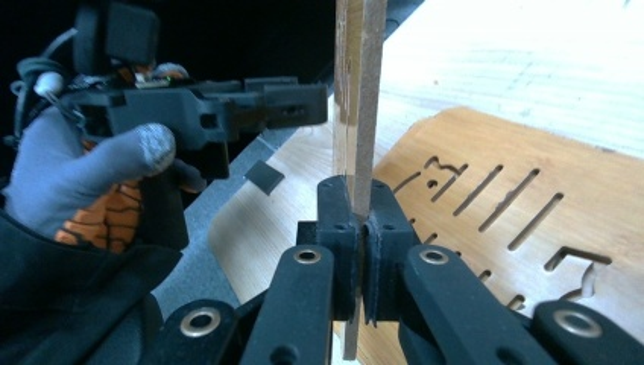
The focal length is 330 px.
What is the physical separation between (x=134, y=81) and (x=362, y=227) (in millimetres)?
165

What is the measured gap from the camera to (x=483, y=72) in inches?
8.83

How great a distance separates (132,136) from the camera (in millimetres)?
165

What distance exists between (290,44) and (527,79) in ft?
4.268

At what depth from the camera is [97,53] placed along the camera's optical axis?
0.515ft

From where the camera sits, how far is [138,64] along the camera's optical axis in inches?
7.24

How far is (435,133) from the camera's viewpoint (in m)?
0.200

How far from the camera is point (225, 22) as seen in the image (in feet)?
3.837

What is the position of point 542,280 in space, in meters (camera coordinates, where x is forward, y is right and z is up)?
(0.128, 0.087, -0.039)

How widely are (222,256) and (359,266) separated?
19.7 cm

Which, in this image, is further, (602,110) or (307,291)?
(602,110)

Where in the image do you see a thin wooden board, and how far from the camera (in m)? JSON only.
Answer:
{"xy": [360, 92], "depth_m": 0.072}

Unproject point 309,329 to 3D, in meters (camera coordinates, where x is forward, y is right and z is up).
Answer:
(0.051, -0.002, -0.023)

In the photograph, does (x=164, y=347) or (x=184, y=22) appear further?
(x=184, y=22)

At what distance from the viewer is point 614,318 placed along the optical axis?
0.373 ft

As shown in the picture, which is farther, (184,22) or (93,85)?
(184,22)

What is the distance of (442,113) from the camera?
20.7cm

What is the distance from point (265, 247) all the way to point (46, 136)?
142 mm
